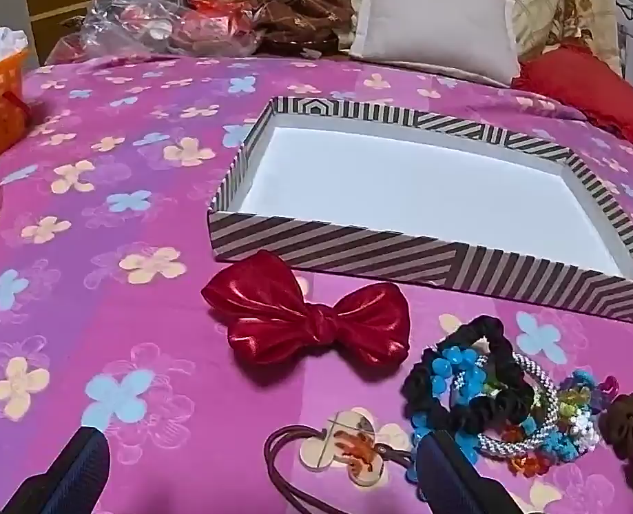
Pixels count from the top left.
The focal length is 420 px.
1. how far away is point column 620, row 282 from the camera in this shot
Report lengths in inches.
9.0 in
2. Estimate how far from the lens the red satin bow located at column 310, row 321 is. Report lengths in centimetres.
20.3 cm
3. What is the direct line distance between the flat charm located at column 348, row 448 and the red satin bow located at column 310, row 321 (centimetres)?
6.4 cm
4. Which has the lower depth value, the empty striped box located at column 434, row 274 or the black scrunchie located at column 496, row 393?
The black scrunchie
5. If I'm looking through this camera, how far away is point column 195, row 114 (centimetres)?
47.4 cm
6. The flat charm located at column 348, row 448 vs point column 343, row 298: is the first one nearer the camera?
Yes
